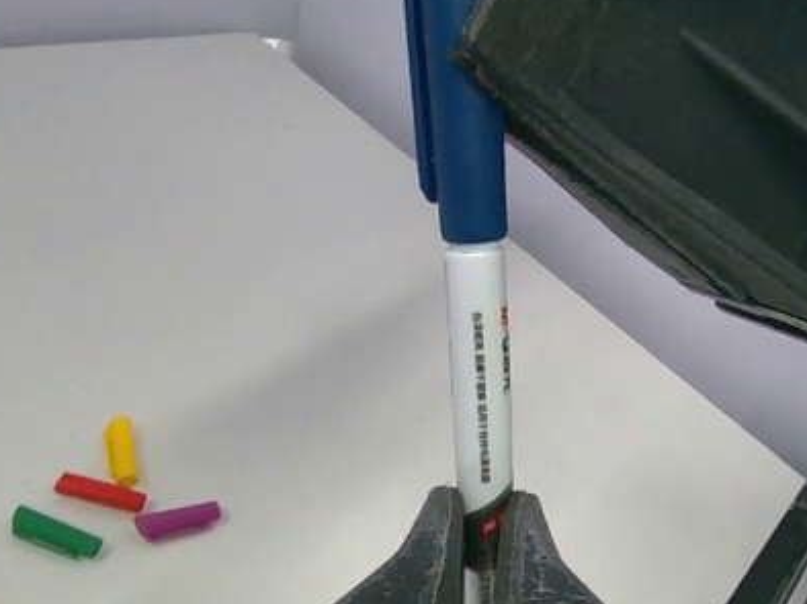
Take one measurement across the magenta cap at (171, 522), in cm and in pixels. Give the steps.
True size ≈ 4.0 cm
Endpoints: (138, 529), (220, 513)
Size in pixels = √((220 − 138)² + (529 − 513)²) = 84 px
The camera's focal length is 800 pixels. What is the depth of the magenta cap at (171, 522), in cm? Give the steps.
Distance from the camera = focal length × true size ÷ size in pixels = 800 × 4.0 ÷ 84 = 38.1 cm
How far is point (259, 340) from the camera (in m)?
0.53
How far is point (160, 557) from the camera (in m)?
0.40
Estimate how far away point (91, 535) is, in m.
0.39
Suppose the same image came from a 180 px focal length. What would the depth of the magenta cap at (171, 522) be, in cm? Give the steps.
Distance from the camera = focal length × true size ÷ size in pixels = 180 × 4.0 ÷ 84 = 8.6 cm
